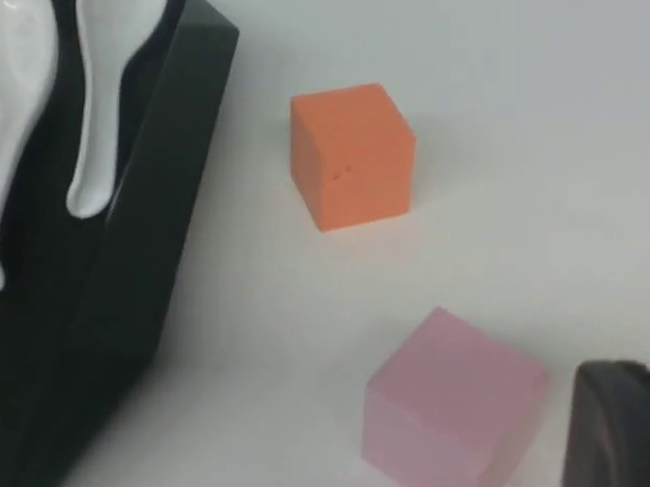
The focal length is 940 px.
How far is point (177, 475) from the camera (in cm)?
26.2
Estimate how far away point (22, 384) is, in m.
0.283
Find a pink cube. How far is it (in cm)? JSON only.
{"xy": [454, 413], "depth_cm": 23.5}
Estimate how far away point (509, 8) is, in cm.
44.4
